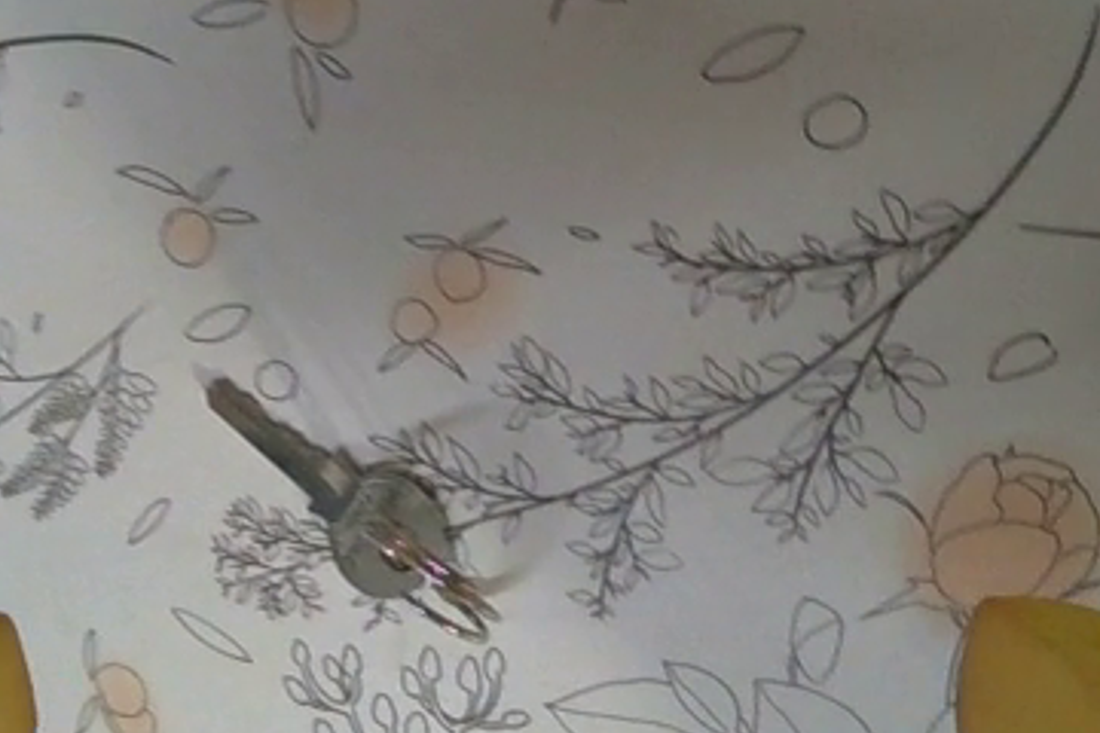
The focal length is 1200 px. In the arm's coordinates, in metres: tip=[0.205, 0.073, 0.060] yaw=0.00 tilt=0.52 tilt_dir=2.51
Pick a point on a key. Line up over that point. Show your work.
Key: pixel (331, 481)
Where the gripper would land: (675, 462)
Gap right in the image ~ -0.047 m
Gap up in the image ~ -0.009 m
Image right, in the arm's axes = (cos(yaw), sin(yaw)) = (cos(0.00), sin(0.00)) = (1.000, 0.000)
Image up, in the arm's axes = (-sin(yaw), cos(yaw)) = (0.000, 1.000)
Move = gap right * image right + gap up * image up = -0.047 * (1.000, 0.000) + (-0.009) * (0.000, 1.000) = (-0.047, -0.009) m
Goal = tip + move = (0.205, 0.073) + (-0.047, -0.009) = (0.158, 0.064) m
Length of the move = sqrt((-0.047)**2 + (-0.009)**2) = 0.048 m
Lined up to begin with (within 0.02 m)? 0.048 >= 0.02, so no
